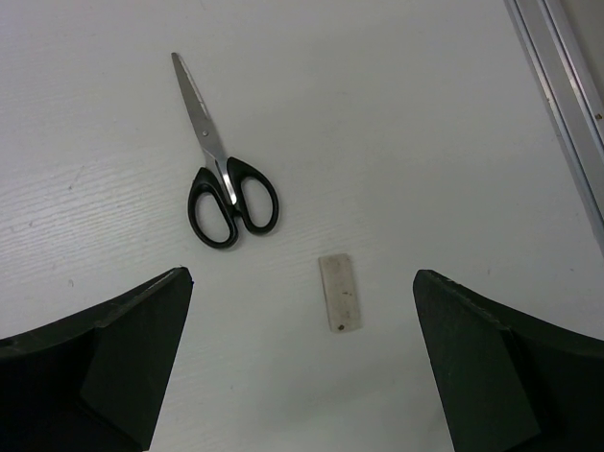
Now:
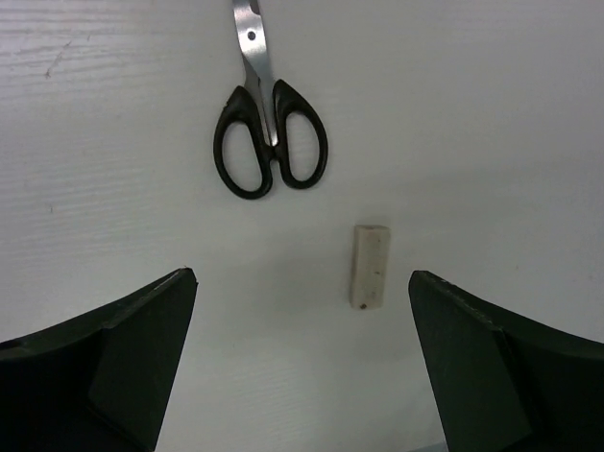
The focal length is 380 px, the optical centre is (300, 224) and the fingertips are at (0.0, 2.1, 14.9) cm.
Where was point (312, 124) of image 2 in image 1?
[262, 184]
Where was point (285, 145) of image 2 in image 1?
[243, 202]
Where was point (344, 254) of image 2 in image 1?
[314, 285]
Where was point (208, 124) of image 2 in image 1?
[183, 199]
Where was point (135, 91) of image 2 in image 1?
[130, 187]
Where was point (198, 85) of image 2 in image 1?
[172, 174]
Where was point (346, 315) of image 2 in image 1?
[326, 339]
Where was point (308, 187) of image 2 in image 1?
[268, 231]
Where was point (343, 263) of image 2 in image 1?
[315, 292]
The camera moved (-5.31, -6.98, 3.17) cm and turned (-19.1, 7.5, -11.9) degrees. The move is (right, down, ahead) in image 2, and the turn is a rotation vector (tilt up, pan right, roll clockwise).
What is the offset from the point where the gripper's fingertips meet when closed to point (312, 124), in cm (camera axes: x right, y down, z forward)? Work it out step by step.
Match in image 1: (262, 184)
Lens distortion: small
Without the rotation = (262, 184) rotated by (19.1, -7.5, 11.9) degrees = (229, 30)
Shift in y = 30 − 124 = -94 px
Pixels from centre = 30 − 224 = -194 px
Depth = (focal length × move down − pixels from centre × move ahead) / shift = (380 × (-6.98) − (-194) × 3.17) / (-94) = (-2652.4 − (-614.98)) / (-94) = -2037.42 / (-94) = 21.7 cm
Right of the camera = (x − centre x) × depth / focal length = (312 − 300) × 21.7 / 380 = 0.7 cm
Down from the camera = (y − centre y) × depth / focal length = (124 − 224) × 21.7 / 380 = -5.7 cm
Offset = (right, down, depth) − fingertips = (0.7, -5.7, 21.7) − (0.0, 2.1, 14.9) = (0.7, -7.8, 6.8) cm
Between the fingers? no
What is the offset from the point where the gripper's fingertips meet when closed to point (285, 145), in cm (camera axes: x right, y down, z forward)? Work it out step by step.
Match in image 1: (243, 202)
Lens distortion: small
Without the rotation = (243, 202) rotated by (19.1, -7.5, 11.9) degrees = (204, 47)
Shift in y = 47 − 145 = -98 px
Pixels from centre = 47 − 224 = -177 px
Depth = (focal length × move down − pixels from centre × move ahead) / shift = (380 × (-6.98) − (-177) × 3.17) / (-98) = (-2652.4 − (-561.09)) / (-98) = -2091.31 / (-98) = 21.3 cm
Right of the camera = (x − centre x) × depth / focal length = (285 − 300) × 21.3 / 380 = -0.8 cm
Down from the camera = (y − centre y) × depth / focal length = (145 − 224) × 21.3 / 380 = -4.4 cm
Offset = (right, down, depth) − fingertips = (-0.8, -4.4, 21.3) − (0.0, 2.1, 14.9) = (-0.8, -6.5, 6.4) cm
Between the fingers? no
